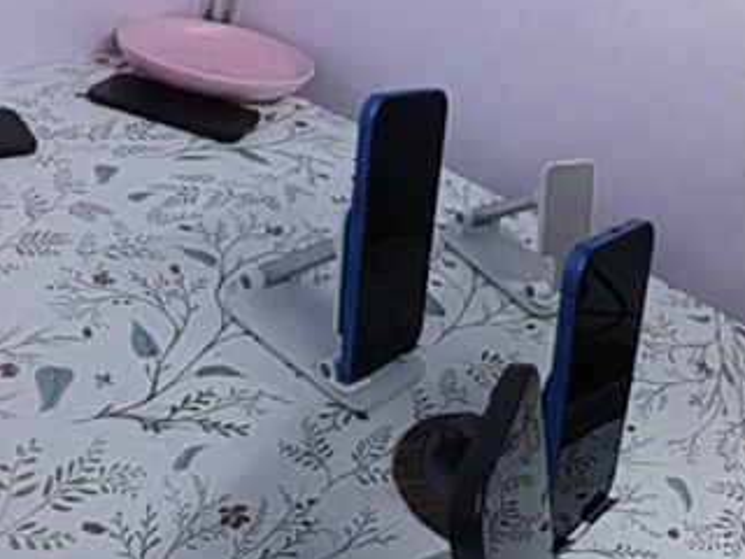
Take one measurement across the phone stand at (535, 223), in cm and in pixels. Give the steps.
True span ≈ 11.1 cm
Edge pixels: (491, 278), (587, 161)
Span in pixels = √((587 − 491)² + (278 − 161)²) = 151 px
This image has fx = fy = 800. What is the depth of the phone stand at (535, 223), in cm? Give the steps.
Depth = focal length × true span ÷ span in pixels = 800 × 11.1 ÷ 151 = 58.8 cm
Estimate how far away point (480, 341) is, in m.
0.51
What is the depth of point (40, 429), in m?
0.33
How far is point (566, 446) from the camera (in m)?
0.32
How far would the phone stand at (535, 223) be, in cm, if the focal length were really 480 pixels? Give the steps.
Depth = focal length × true span ÷ span in pixels = 480 × 11.1 ÷ 151 = 35.3 cm
